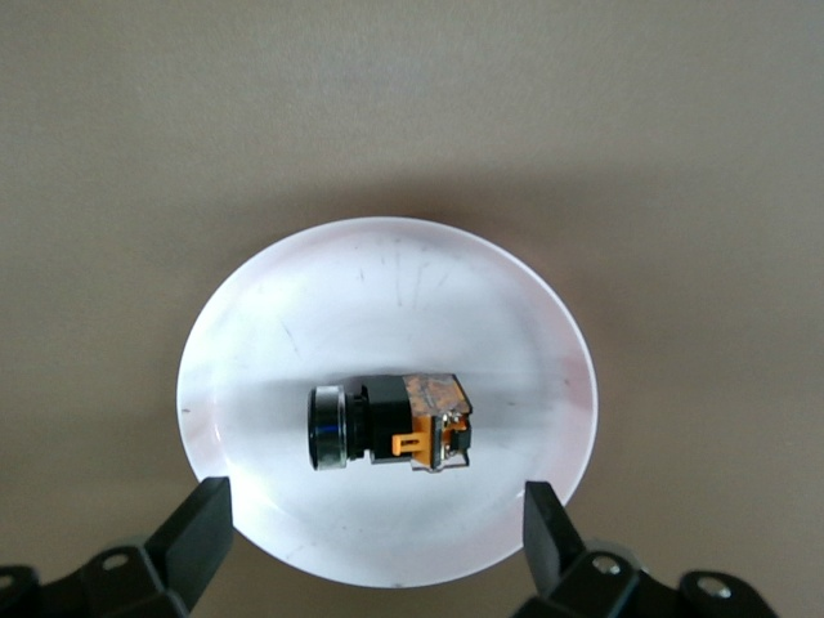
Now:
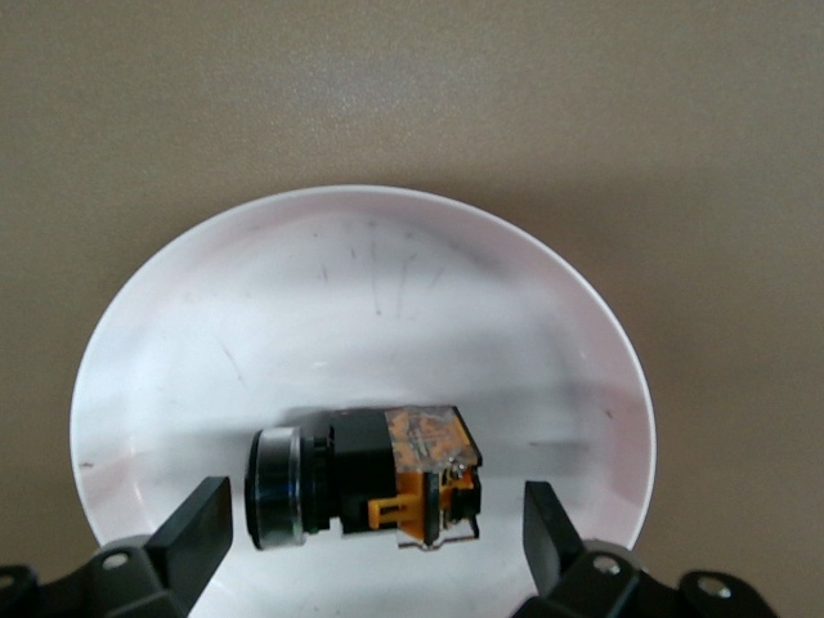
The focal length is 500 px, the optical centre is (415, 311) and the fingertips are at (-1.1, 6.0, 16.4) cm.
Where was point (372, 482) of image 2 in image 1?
[395, 423]
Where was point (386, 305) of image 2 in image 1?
[406, 299]
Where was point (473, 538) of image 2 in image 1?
[464, 466]
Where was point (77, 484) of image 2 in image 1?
[179, 424]
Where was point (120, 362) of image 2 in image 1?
[211, 338]
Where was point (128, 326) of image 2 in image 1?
[219, 313]
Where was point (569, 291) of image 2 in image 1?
[538, 294]
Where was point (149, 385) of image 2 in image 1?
[229, 355]
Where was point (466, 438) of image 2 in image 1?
[462, 395]
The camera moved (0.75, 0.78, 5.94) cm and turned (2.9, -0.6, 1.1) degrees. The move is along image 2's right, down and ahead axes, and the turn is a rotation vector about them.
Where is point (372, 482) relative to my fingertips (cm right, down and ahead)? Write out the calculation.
Match in image 1: (395, 423)
Lens distortion: small
With the camera's turn undone = (395, 423) rotated by (-2.9, 0.6, -1.1) degrees = (402, 450)
Disparity in y = 450 − 482 = -32 px
Pixels from centre = 450 − 311 = 139 px
Depth = (focal length × move down − pixels from centre × move ahead) ÷ disparity = (500 × 0.78 − 139 × 5.94) ÷ (-32) = (390 − 825.66) ÷ (-32) = -435.66 ÷ (-32) = 13.6 cm
Right of the camera = (x − centre x) × depth ÷ focal length = (372 − 415) × 13.6 ÷ 500 = -1.2 cm
Down from the camera = (y − centre y) × depth ÷ focal length = (482 − 311) × 13.6 ÷ 500 = 4.7 cm
From the fingertips = (right, down, depth) − fingertips = (-1.2, 4.7, 13.6) − (-1.1, 6.0, 16.4) = (-0.1, -1.3, -2.8) cm
If I closed now, would that point be between the fingertips? maybe
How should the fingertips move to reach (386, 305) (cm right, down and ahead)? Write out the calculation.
Match in image 1: (406, 299)
Lens distortion: small
With the camera's turn undone = (406, 299) rotated by (-2.9, 0.6, -1.1) degrees = (411, 324)
Disparity in x = 411 − 386 = 25 px
Pixels from centre = 411 − 415 = -4 px
Depth = (focal length × move right − pixels from centre × move ahead) ÷ disparity = (500 × 0.75 − (-4) × 5.94) ÷ 25 = (375 − (-23.76)) ÷ 25 = 398.76 ÷ 25 = 16.0 cm
Right of the camera = (x − centre x) × depth ÷ focal length = (386 − 415) × 16.0 ÷ 500 = -0.9 cm
Down from the camera = (y − centre y) × depth ÷ focal length = (305 − 311) × 16.0 ÷ 500 = -0.2 cm
From the fingertips = (right, down, depth) − fingertips = (-0.9, -0.2, 16.0) − (-1.1, 6.0, 16.4) = (0.2, -6.2, -0.4) cm
If I closed now, would that point be between the fingertips? no
